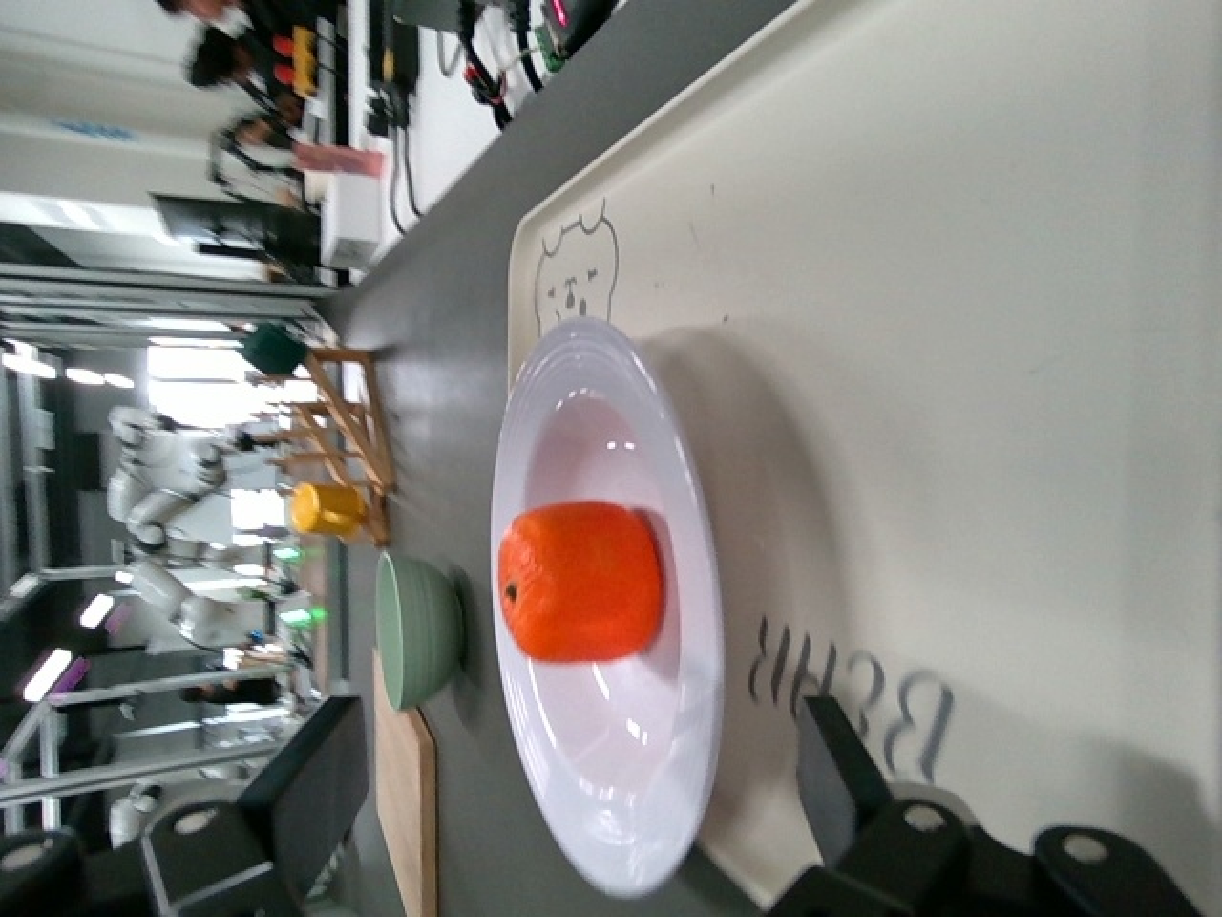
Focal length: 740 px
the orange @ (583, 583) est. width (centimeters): 6
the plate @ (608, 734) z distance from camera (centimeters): 31
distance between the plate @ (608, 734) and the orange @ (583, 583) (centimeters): 8
